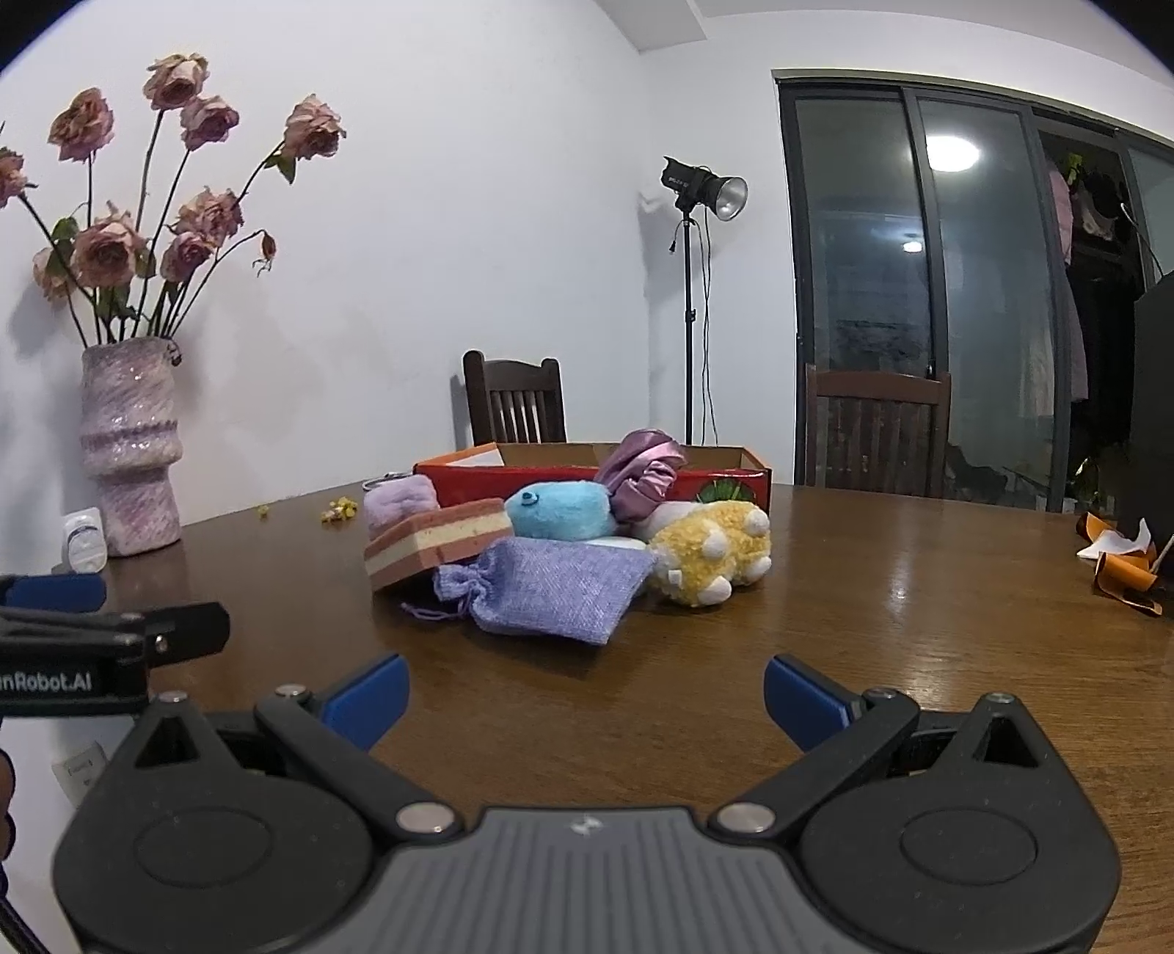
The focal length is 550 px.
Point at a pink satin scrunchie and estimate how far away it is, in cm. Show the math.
Position in the image: (637, 475)
Endpoints: (611, 508), (671, 438)
Size in the image = √((671 − 611)² + (508 − 438)²) = 92 px
Real size ≈ 7.0 cm
Depth = focal length × real size ÷ size in the image = 550 × 7.0 ÷ 92 = 41.8 cm
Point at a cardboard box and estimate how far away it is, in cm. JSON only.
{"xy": [483, 472], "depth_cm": 48.5}
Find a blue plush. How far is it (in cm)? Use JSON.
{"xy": [560, 508], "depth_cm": 36.7}
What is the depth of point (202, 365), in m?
0.596
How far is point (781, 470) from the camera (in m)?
2.056
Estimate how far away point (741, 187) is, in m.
1.612
